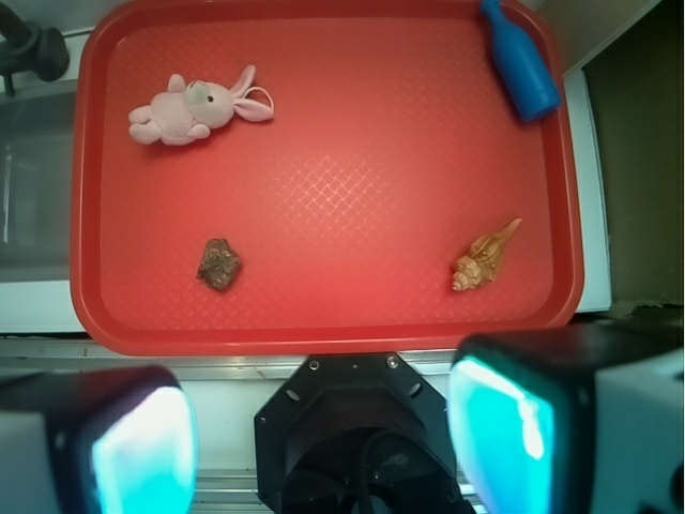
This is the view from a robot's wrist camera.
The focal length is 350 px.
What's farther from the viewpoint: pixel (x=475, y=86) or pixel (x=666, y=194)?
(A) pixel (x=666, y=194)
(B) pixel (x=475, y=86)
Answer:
(B) pixel (x=475, y=86)
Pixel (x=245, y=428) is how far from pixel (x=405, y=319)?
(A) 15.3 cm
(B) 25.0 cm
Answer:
(A) 15.3 cm
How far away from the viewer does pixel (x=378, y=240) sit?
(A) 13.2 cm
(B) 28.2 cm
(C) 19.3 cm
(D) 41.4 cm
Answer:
(B) 28.2 cm
